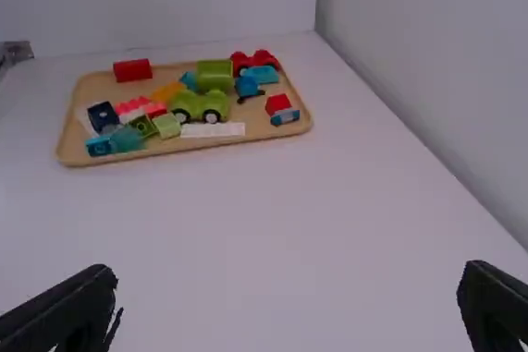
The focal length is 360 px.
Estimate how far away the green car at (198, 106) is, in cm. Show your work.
True size ≈ 9.4 cm
Endpoints: (168, 107), (229, 105)
Apparent size = √((229 − 168)² + (107 − 105)²) = 61 px
Distance from the camera = focal length × true size ÷ apparent size = 360 × 9.4 ÷ 61 = 55.5 cm
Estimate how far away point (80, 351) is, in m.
0.081
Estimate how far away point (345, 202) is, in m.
0.461
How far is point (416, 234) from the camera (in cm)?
42.8
